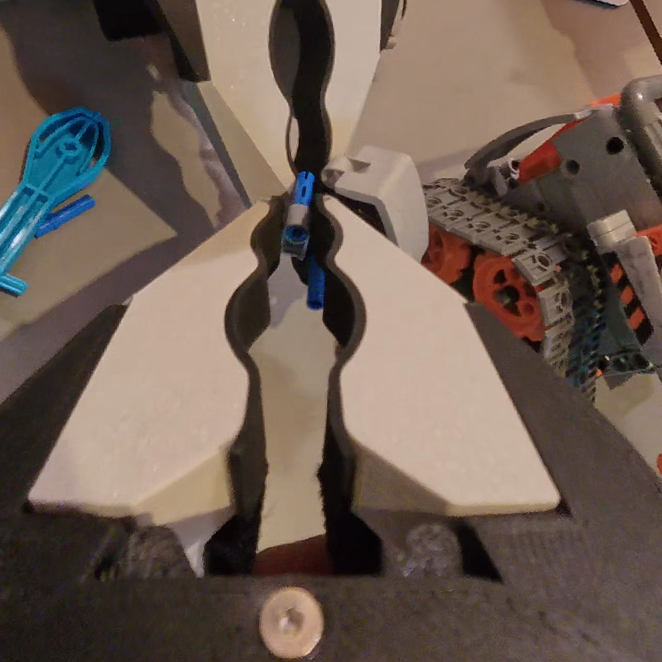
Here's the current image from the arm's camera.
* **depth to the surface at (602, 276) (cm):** 20
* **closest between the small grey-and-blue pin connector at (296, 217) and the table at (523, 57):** small grey-and-blue pin connector
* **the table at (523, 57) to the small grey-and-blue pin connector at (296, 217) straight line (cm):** 28
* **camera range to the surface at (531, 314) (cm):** 20
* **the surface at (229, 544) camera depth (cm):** 19
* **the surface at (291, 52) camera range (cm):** 16
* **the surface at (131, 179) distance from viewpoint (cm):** 20
